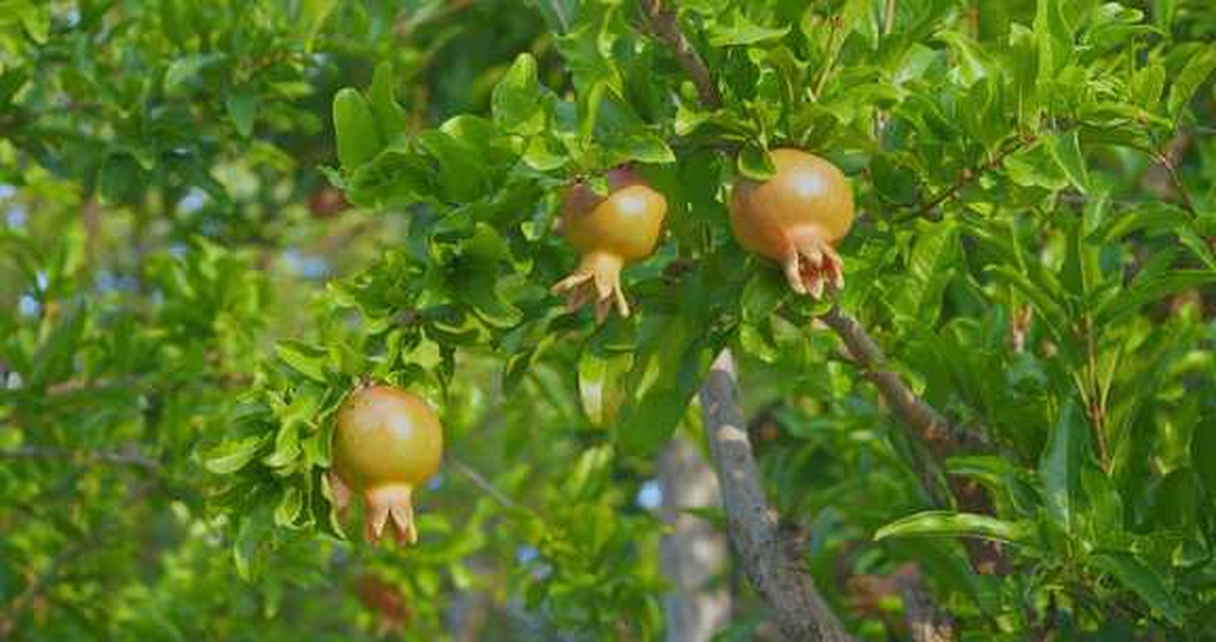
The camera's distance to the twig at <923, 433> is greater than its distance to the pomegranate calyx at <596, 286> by 0.28 m.
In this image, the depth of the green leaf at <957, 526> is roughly 1.32 m.
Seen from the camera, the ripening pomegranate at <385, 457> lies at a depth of 1.25 m.
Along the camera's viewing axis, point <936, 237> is 1.47 m out.
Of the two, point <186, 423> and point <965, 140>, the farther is point <186, 423>.
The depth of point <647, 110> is 1.28 m.
